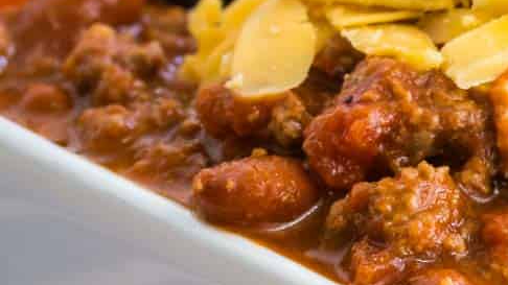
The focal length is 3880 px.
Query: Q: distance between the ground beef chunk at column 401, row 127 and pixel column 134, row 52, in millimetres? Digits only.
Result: 43
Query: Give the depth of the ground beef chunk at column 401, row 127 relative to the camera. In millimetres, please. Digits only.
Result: 410
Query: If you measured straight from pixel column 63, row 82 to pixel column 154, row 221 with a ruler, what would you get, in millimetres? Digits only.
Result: 36
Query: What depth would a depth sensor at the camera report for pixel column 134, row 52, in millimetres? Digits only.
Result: 439
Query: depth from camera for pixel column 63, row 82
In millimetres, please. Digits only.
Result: 437
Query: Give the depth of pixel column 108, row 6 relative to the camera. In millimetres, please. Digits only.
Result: 450
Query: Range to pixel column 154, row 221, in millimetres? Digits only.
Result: 407
